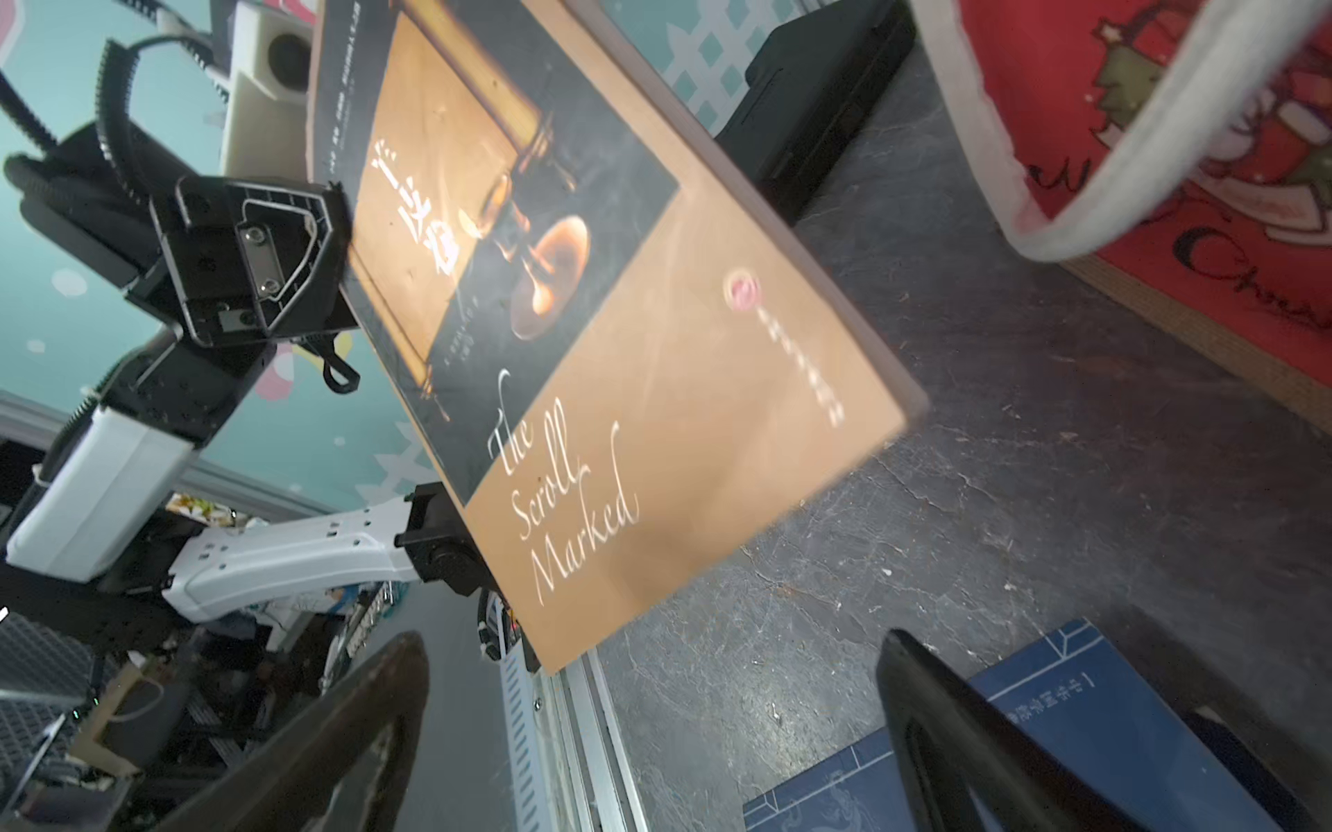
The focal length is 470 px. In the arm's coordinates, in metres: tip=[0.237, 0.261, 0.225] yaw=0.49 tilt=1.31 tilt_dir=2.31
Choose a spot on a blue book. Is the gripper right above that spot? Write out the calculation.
Blue book: pixel (1065, 688)
Going straight down, the gripper lands at: (974, 781)
Gap right in the image ≈ 0.050 m
Gap up in the image ≈ 0.022 m
Image right, in the arm's axes = (cos(yaw), sin(yaw)) = (cos(0.49), sin(0.49)) = (0.882, 0.471)
Image up, in the arm's axes = (-sin(yaw), cos(yaw)) = (-0.471, 0.882)
Move = gap right × image right + gap up × image up = 0.050 × (0.882, 0.471) + 0.022 × (-0.471, 0.882) = (0.034, 0.043) m
Goal = tip + move = (0.237, 0.261) + (0.034, 0.043) = (0.271, 0.304) m
Length of the move = √(0.034² + 0.043²) = 0.055 m
Lined up (within 0.02 m)? 0.055 ≥ 0.02, so no
